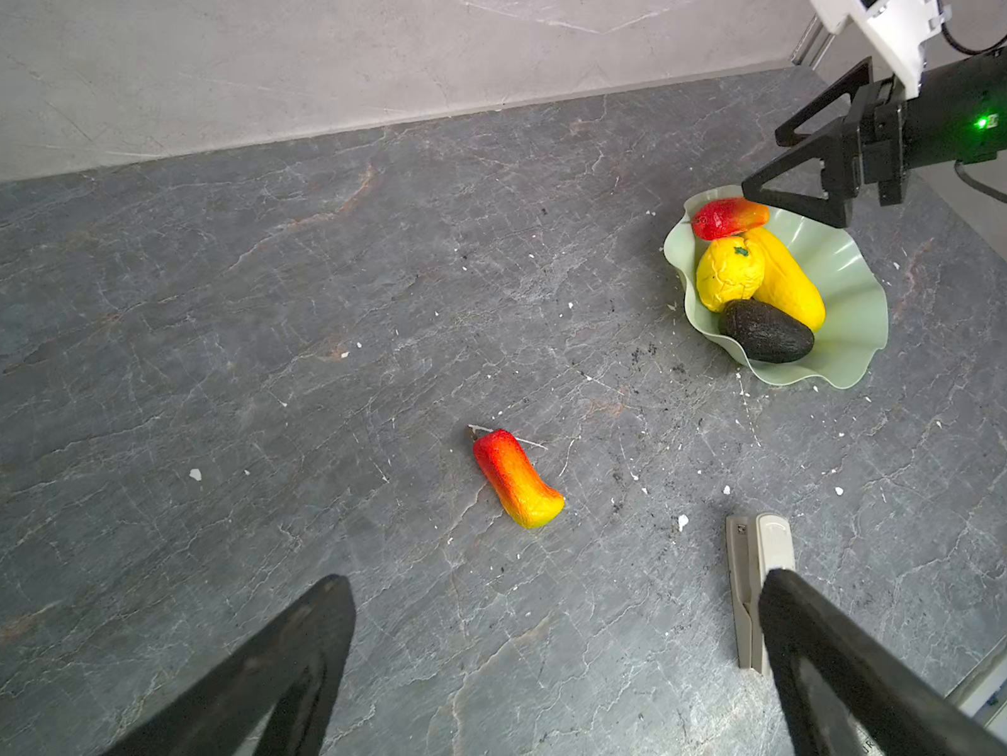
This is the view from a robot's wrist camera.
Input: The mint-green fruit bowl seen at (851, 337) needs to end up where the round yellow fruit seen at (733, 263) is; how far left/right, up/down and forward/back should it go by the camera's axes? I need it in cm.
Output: 12.4 cm left, 6.6 cm up, 1.4 cm back
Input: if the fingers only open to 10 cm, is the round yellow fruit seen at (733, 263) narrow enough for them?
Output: Yes
